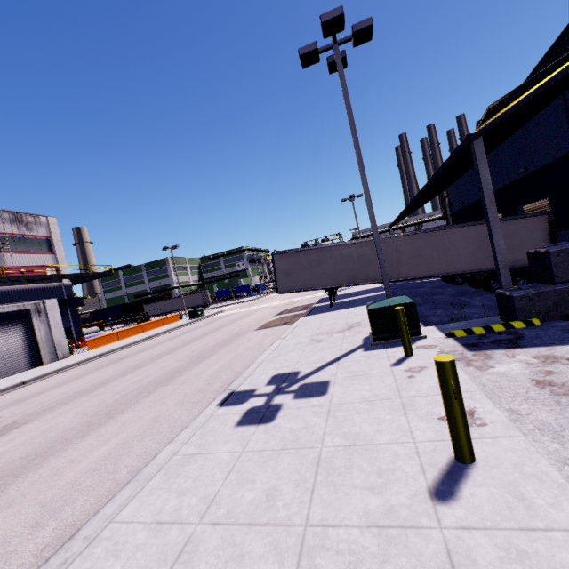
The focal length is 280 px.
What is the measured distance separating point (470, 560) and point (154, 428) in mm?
6390

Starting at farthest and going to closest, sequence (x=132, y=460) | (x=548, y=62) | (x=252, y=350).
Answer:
(x=548, y=62) → (x=252, y=350) → (x=132, y=460)

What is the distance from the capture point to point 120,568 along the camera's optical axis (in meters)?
2.85

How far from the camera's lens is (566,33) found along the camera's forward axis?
12.2m

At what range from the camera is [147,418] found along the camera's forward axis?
7305mm

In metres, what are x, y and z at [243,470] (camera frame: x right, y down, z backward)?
(-0.57, 2.58, -3.94)

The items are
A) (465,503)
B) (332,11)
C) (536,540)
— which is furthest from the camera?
(332,11)

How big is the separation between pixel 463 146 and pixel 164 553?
1157cm

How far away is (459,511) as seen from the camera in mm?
2654

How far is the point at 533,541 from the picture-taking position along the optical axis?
7.43 ft

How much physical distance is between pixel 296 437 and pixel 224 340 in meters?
12.6

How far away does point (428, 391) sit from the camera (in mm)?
4973

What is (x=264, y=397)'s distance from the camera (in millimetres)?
6273

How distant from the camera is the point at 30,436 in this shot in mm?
7824

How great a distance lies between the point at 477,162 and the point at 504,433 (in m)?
8.11

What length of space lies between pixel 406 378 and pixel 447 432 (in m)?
1.90

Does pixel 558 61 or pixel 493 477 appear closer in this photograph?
pixel 493 477

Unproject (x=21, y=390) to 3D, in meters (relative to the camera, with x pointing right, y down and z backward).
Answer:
(-13.66, 5.52, -14.79)

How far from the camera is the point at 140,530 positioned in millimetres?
3287

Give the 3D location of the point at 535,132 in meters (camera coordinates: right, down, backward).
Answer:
(12.98, -7.83, -14.70)

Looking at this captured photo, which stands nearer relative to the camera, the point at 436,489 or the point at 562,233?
the point at 436,489

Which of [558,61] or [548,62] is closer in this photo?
[558,61]

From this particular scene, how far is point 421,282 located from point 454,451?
87.0 ft
